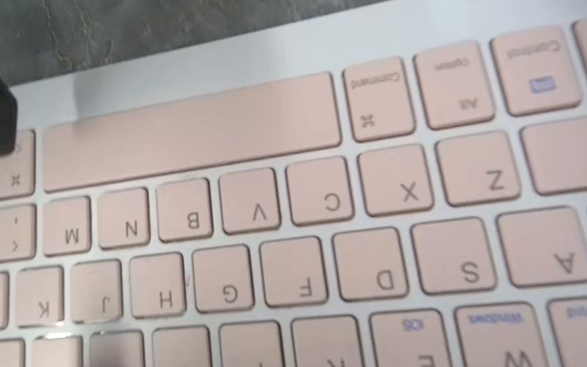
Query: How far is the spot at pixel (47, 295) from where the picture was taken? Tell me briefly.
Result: Maybe 121 mm.
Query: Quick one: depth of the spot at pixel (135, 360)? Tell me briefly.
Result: The spot at pixel (135, 360) sits about 118 mm away.
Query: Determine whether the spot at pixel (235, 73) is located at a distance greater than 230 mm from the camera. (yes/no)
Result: No.
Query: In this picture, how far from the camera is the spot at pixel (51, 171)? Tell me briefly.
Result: Around 128 mm.
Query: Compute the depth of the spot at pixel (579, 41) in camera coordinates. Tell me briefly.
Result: That's 126 mm.
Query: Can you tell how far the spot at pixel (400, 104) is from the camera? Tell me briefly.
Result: Depth: 125 mm.
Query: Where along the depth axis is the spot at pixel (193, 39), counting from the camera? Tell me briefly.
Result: It's roughly 135 mm from the lens.
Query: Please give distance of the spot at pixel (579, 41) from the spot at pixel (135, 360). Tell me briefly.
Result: roughly 127 mm
